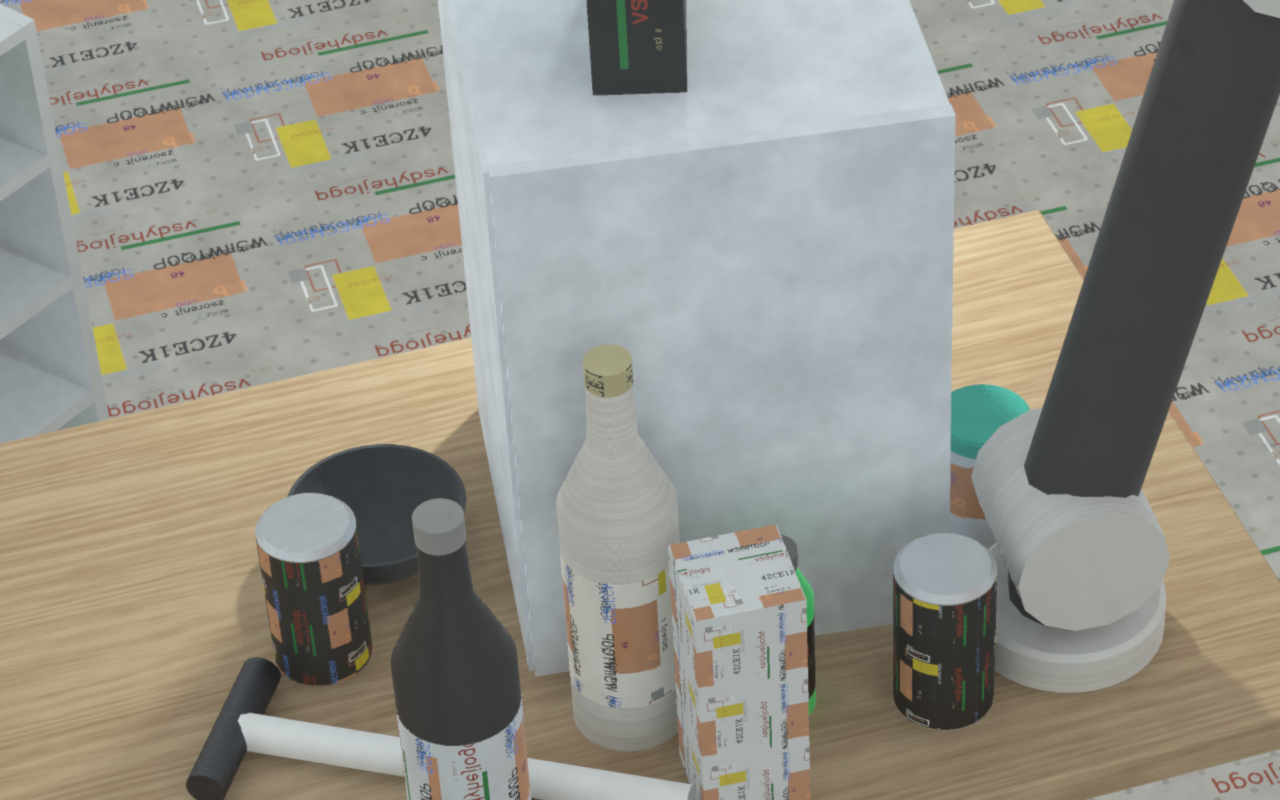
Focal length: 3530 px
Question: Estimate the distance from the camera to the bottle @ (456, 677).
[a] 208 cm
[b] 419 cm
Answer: a

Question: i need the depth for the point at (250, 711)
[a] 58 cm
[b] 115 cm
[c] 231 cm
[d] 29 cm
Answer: c

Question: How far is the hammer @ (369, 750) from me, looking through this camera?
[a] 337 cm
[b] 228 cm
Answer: b

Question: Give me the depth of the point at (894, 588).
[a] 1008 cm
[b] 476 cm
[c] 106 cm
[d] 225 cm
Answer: d

